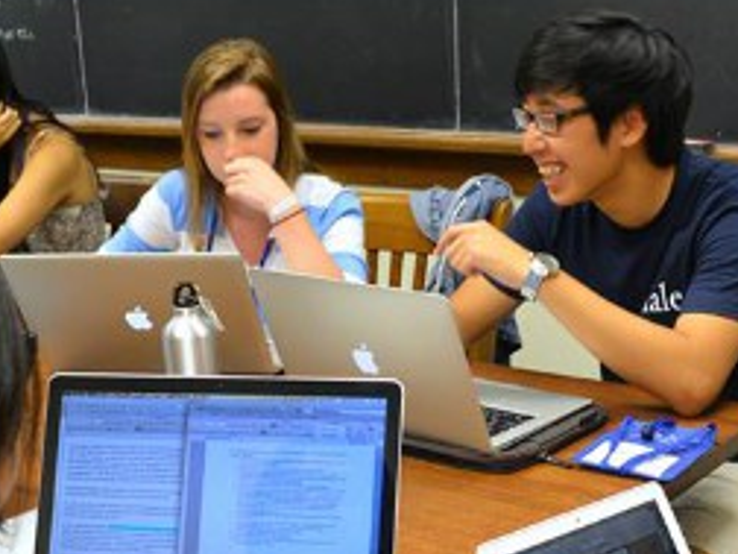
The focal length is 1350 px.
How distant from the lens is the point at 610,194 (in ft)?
6.60

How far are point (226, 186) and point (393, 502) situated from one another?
1.17 m

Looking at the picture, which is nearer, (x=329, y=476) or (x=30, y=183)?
(x=329, y=476)

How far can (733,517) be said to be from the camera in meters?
1.85

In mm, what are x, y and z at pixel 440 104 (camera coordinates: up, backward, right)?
(408, -3176, 170)

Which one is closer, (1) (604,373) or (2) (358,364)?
(2) (358,364)

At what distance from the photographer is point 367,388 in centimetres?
127

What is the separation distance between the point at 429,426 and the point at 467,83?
158 cm

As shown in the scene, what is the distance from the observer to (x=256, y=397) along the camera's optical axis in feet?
4.22

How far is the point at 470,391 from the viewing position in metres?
1.57

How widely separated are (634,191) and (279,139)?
0.71 metres

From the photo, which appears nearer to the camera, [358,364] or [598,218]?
[358,364]

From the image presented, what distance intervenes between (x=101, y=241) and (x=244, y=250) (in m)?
0.72

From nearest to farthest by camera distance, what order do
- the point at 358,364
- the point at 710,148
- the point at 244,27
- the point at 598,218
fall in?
1. the point at 358,364
2. the point at 598,218
3. the point at 710,148
4. the point at 244,27

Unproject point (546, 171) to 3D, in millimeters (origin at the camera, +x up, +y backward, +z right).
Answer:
(159, -2019, 267)

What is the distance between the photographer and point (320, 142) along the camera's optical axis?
334 centimetres

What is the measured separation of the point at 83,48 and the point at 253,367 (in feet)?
6.88

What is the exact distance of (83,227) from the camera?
299cm

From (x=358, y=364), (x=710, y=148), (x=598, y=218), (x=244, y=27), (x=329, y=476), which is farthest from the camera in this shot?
(x=244, y=27)

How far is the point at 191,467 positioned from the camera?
50.6 inches

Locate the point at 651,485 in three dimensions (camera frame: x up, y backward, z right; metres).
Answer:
(-0.22, -1.39, 0.29)

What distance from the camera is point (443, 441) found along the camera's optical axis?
1.68m

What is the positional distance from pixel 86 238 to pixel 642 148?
1.45 m
